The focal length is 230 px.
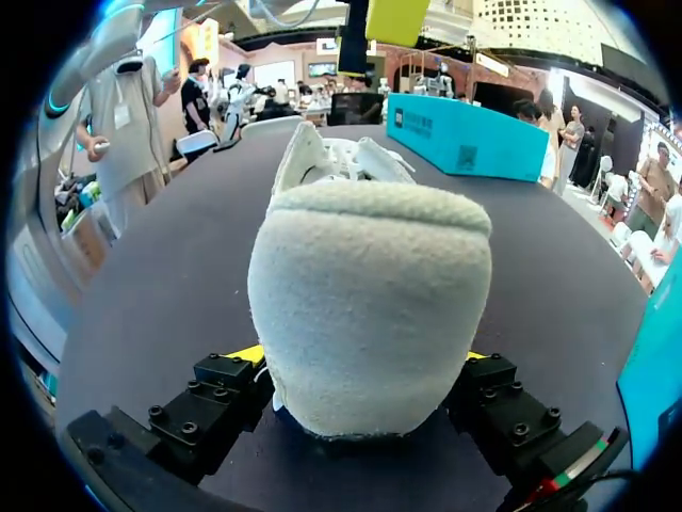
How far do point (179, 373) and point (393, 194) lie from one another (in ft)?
0.58

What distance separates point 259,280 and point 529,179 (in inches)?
23.09

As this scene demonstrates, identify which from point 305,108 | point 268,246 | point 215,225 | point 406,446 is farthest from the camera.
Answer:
point 305,108

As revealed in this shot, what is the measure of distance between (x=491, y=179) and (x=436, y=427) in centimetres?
43.8

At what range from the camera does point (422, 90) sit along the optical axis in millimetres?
3556

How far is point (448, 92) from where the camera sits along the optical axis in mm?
2960

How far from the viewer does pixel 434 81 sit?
3162 millimetres

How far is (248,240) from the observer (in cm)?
21.9

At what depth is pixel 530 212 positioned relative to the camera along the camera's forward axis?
0.918 ft

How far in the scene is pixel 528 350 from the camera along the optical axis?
123 millimetres

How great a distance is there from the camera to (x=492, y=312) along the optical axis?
0.15m

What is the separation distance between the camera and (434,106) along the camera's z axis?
33.3 cm

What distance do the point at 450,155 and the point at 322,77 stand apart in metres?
5.83

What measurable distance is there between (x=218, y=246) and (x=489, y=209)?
1.151 ft

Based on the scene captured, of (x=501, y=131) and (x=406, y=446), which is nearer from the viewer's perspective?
(x=406, y=446)

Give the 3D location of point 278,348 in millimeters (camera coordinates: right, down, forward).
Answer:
(-22, 24, 58)

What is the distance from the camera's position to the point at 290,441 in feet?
0.30

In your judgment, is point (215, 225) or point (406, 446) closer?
point (406, 446)

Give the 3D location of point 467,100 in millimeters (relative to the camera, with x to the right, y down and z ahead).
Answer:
(2367, -3430, 3413)

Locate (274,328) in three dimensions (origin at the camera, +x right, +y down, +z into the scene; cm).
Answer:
(-2.2, 1.8, 5.6)

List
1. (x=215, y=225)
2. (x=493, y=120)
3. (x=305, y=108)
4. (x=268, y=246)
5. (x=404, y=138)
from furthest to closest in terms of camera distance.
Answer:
(x=305, y=108)
(x=404, y=138)
(x=493, y=120)
(x=215, y=225)
(x=268, y=246)

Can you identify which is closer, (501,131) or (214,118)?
(501,131)

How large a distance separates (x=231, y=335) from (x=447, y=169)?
15.83 inches
